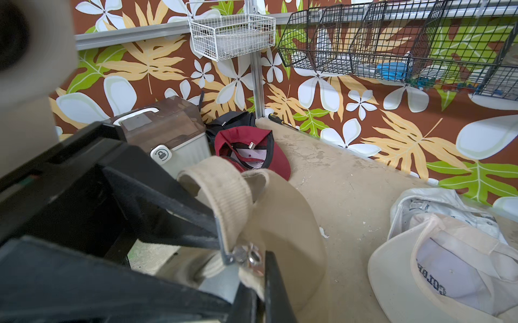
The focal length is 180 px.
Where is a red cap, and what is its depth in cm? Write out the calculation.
Location: (245, 144)
Edge pixels: (214, 143), (285, 156)
Size in the image = √((285 − 214)² + (156 − 143)²) = 72 px
Real size ≈ 23.1 cm
Depth = focal length × real size ÷ size in the image = 180 × 23.1 ÷ 72 = 57.8 cm
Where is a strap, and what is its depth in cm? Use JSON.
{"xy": [214, 176], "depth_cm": 8.8}
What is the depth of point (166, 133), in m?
0.55
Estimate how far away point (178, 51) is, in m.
0.63
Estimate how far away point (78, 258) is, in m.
0.06
